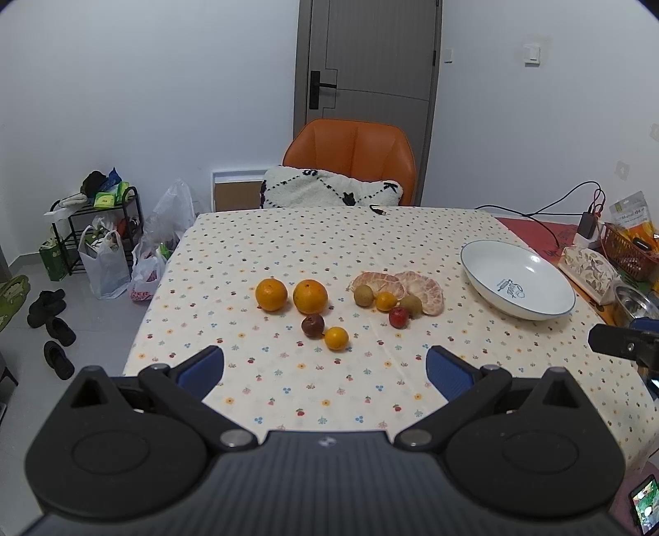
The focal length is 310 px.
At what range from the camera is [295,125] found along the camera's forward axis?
160.4 cm

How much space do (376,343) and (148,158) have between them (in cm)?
180.6

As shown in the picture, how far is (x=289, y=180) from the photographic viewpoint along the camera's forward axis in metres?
0.963

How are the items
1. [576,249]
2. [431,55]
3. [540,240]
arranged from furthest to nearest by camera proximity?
[431,55]
[540,240]
[576,249]

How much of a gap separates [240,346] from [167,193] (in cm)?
143.7

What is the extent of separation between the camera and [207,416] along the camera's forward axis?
6.7cm

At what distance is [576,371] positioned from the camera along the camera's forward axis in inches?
11.05

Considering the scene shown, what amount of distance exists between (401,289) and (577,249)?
1.335 feet

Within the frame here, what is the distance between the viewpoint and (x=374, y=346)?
1.065 ft

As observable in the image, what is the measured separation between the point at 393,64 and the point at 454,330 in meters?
1.751

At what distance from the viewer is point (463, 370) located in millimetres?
103

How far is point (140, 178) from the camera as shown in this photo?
1.565m

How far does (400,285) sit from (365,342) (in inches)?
4.17

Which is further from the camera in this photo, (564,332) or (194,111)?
(194,111)

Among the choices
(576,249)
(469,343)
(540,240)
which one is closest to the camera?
(469,343)

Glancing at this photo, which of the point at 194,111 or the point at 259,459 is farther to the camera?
the point at 194,111

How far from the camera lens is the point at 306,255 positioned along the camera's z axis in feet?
1.573

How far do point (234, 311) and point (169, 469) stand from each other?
32.4cm

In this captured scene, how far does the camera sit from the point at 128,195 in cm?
150.6

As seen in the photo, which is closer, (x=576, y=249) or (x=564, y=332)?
(x=564, y=332)

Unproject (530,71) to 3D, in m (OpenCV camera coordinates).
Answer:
(0.849, -0.848, 0.849)

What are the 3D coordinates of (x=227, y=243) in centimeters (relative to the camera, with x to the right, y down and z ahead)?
(-16.8, -5.4, 50.0)

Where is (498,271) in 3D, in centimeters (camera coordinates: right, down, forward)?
(28.8, -0.8, 45.7)
